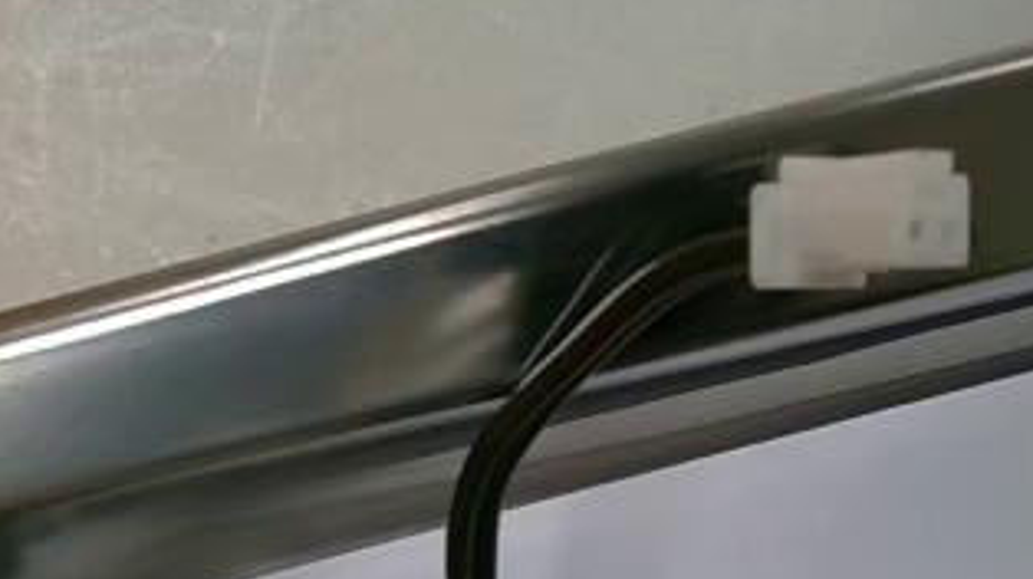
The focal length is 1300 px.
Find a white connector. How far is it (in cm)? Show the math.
Position in the image: (814, 222)
Edges: (751, 220), (968, 220)
Size in pixels = 968 − 751 = 217 px
Actual size ≈ 1.2 cm
Distance from the camera = focal length × actual size / size in pixels = 1300 × 1.2 / 217 = 7.2 cm
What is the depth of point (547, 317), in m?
0.075
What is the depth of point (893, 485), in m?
0.108
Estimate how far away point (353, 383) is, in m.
0.076
